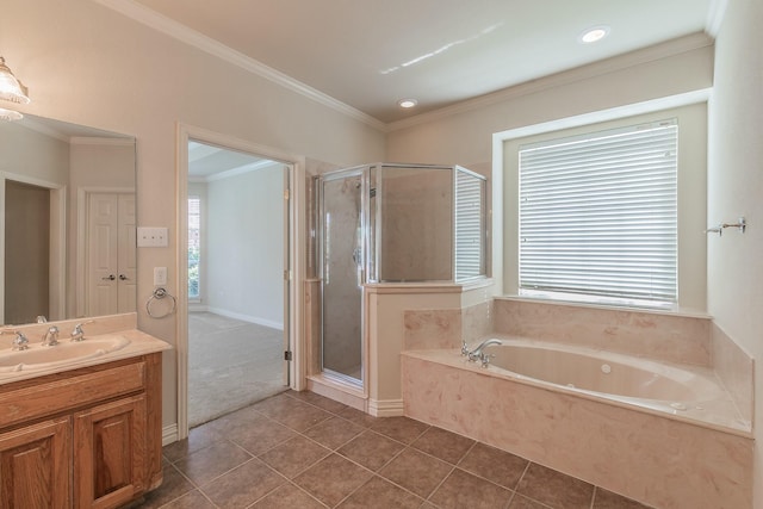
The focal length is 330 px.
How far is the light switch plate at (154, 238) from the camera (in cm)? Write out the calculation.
Edges: (136, 236), (168, 236)
Actual size ~ 19.3 cm
Size in pixels = 168 - 136 = 32 px
Distance = focal length * actual size / size in pixels = 330 * 19.3 / 32 = 199.0 cm
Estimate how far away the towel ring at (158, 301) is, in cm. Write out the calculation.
Edges: (159, 286), (159, 319)
Actual size ~ 20.1 cm
Size in pixels = 319 - 286 = 33 px
Distance = focal length * actual size / size in pixels = 330 * 20.1 / 33 = 201.0 cm
